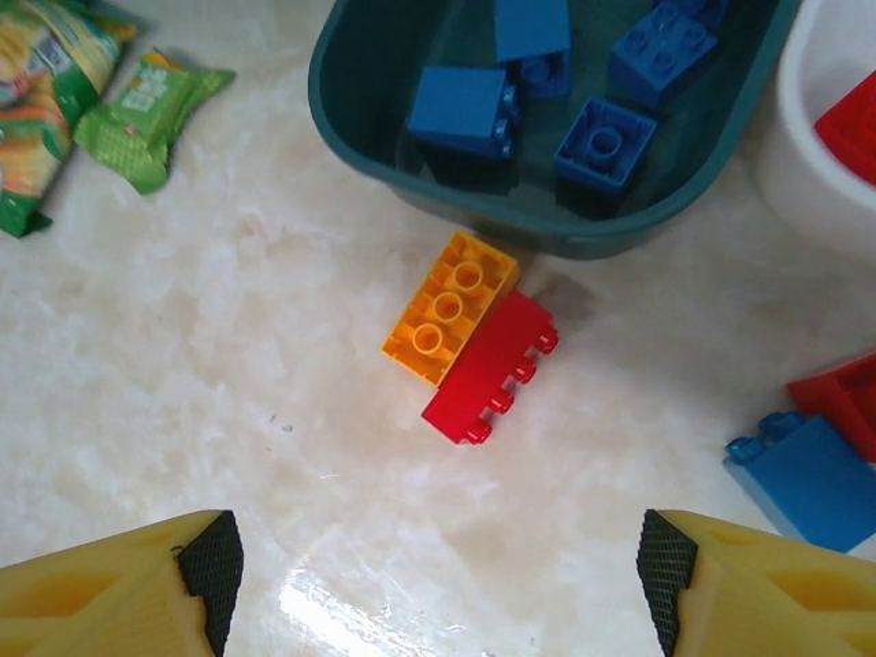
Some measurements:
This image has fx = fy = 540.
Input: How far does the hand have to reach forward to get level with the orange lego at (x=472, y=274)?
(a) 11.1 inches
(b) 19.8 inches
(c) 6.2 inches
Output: (c) 6.2 inches
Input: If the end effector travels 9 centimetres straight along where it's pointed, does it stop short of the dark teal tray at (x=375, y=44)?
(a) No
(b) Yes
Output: (b) Yes
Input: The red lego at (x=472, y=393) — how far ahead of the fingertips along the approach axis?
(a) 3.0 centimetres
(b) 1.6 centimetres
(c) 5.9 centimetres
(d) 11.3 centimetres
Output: (d) 11.3 centimetres
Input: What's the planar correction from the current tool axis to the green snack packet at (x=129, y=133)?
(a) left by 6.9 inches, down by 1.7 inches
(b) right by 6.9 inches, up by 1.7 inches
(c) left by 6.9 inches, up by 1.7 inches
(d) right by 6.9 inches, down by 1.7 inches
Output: (c) left by 6.9 inches, up by 1.7 inches
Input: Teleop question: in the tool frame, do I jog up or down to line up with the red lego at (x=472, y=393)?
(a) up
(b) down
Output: (b) down
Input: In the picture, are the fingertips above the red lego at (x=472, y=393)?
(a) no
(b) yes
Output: (a) no
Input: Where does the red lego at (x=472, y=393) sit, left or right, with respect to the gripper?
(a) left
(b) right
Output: (b) right
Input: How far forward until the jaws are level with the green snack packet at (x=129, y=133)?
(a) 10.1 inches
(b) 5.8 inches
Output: (a) 10.1 inches
